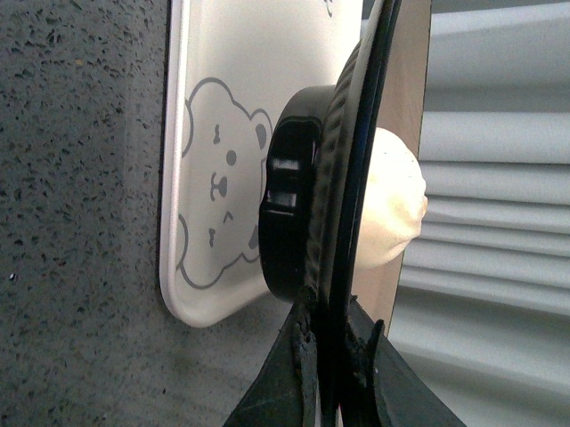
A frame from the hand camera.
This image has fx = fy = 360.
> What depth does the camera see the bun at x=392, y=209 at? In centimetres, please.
13.1 cm
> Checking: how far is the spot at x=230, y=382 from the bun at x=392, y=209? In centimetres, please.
17.6 cm
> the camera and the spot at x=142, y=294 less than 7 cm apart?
Nope
